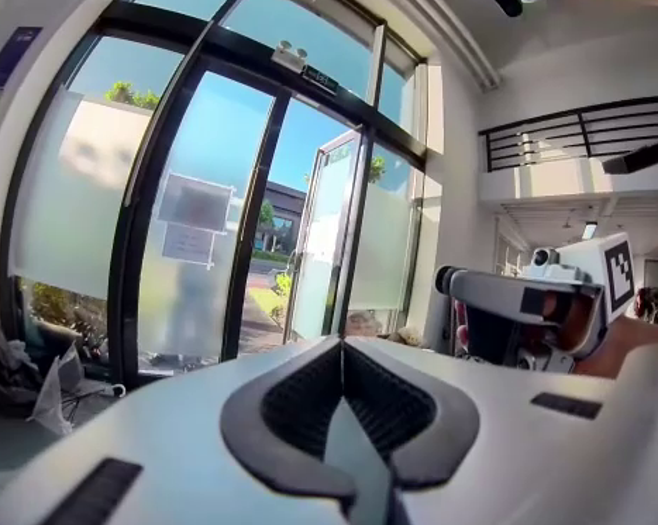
(1) Give me the range from the camera to the surface at (392,297).
Solution: 2.18 meters
(2) Give me the range from the camera to the surface at (399,199).
Solution: 2.08 meters
(3) Give me the range from the camera to the surface at (445,335).
Solution: 2.38 meters
